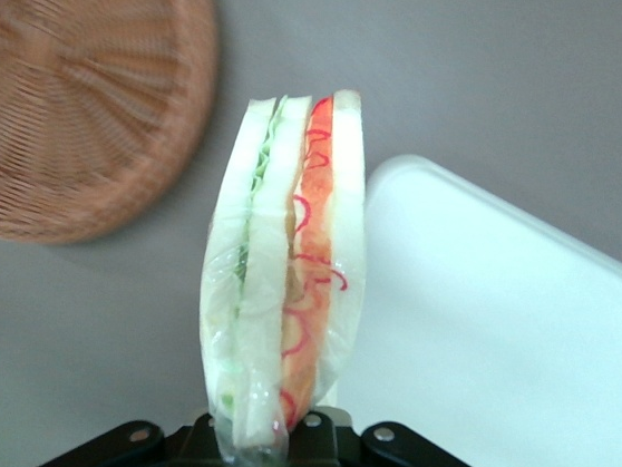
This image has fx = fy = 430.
distance camera the sandwich at x=284, y=265
Answer in mm. A rough figure will do. Use a full sentence.
The camera sees the sandwich at x=284, y=265 at a depth of 121 mm.
I'd like the distance from the camera to point x=503, y=202. Answer in mm. A rough figure will do. Tell me briefly.
Judging by eye, point x=503, y=202 is 350 mm from the camera.
Please report the distance between the lens and point x=475, y=103. Answer in mm. A rough figure will do. Tell me briefly.
The range from the camera to point x=475, y=103 is 340 mm.
How far back from the lens is point x=95, y=254, in mm? A rough figure will do. Tell me briefly.
Along the camera's viewing axis, point x=95, y=254 is 386 mm out.
How far is point x=380, y=152 from me, looking through this camera, in mm? A rough figure will do. Tell me briefly.
Point x=380, y=152 appears at a camera distance of 352 mm.
Could you check if point x=615, y=372 is closer to the camera than 900 mm? Reply YES or NO.
YES.
For this image, determine the depth of point x=438, y=6. Answer in mm. A rough figure will do. Tell me briefly.
The camera depth at point x=438, y=6 is 330 mm.
From the camera, how far is point x=47, y=36, in mm? A rough figure will do. Use a full sentence.
From the viewpoint of this photo, point x=47, y=36 is 340 mm away.
